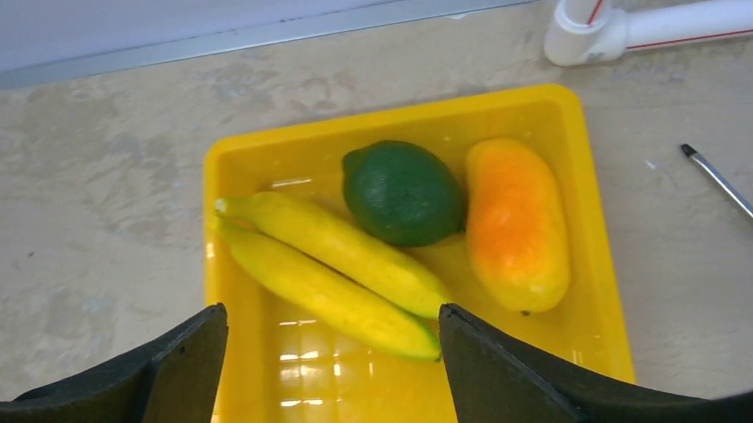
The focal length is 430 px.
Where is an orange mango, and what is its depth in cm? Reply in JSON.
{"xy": [516, 233], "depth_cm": 25.7}
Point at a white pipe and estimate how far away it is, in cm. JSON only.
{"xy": [592, 32], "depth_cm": 28.0}
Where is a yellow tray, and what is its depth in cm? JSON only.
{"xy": [334, 409], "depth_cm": 31.3}
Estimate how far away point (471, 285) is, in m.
0.307
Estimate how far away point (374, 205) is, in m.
0.278
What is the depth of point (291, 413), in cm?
31.8
